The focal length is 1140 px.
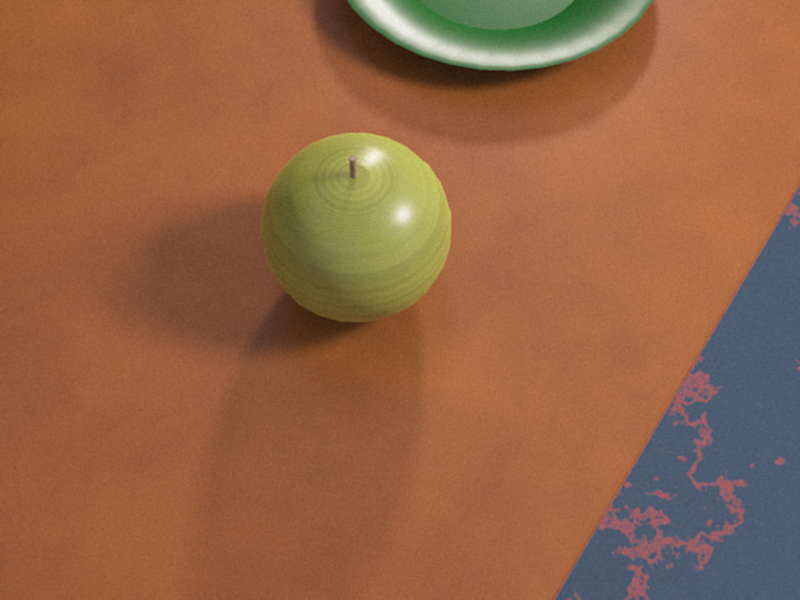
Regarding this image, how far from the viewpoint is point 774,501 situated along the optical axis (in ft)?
3.759

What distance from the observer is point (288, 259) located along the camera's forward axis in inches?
15.61

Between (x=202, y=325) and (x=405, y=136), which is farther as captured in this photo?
(x=405, y=136)

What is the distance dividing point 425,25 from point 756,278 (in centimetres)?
87.6

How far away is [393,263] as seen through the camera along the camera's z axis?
39.1cm

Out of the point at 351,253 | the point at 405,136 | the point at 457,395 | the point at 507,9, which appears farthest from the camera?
the point at 507,9

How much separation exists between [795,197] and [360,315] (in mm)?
1052

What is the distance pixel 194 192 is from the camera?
18.38 inches

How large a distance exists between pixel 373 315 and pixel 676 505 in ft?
2.672

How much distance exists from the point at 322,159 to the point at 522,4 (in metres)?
0.166

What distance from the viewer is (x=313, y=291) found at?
15.67 inches

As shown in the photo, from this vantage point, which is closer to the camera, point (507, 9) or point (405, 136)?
point (405, 136)

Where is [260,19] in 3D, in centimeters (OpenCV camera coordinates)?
(-6.3, -12.7, 51.5)

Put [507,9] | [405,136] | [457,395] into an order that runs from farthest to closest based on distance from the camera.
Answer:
[507,9], [405,136], [457,395]

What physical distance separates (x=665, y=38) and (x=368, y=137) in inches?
6.92

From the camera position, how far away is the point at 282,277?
0.405 meters

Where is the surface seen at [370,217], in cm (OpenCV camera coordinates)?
(-1.0, -2.8, 38.6)

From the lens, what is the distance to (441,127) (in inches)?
19.07

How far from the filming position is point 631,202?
1.525 ft

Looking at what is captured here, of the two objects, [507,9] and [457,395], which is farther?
[507,9]

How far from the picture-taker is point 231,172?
472mm

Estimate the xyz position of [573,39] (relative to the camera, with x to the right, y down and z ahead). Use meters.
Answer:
(0.075, -0.112, 0.493)

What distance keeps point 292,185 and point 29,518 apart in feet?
0.484
